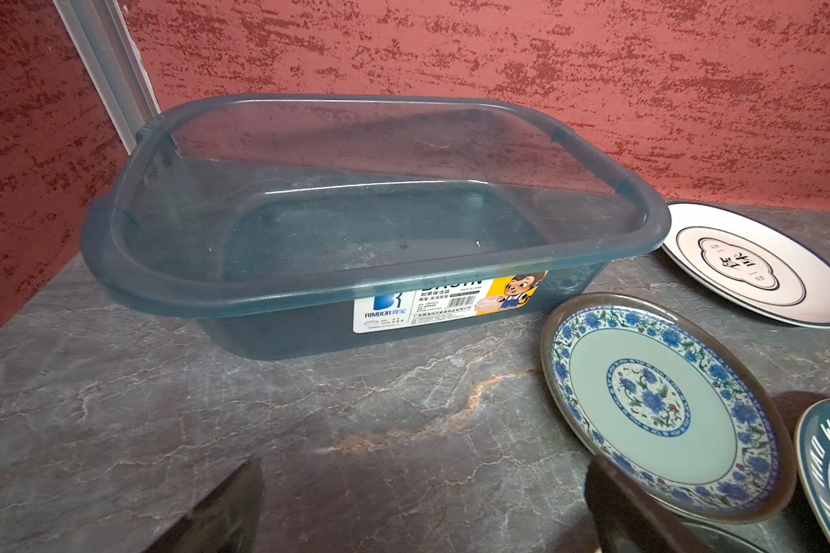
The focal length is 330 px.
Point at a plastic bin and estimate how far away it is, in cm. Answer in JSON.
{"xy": [285, 302], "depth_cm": 14.4}
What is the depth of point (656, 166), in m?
0.45
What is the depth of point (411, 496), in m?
0.17
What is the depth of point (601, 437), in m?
0.20
